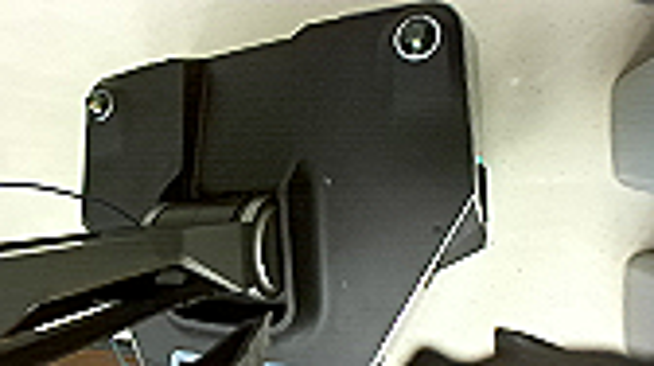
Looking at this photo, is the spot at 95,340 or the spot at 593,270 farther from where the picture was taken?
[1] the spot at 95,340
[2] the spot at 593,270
[2] the spot at 593,270
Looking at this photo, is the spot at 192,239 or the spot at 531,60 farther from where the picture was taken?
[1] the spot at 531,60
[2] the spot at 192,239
[1] the spot at 531,60
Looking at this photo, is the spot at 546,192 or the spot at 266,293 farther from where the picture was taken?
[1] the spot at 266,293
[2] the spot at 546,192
[2] the spot at 546,192
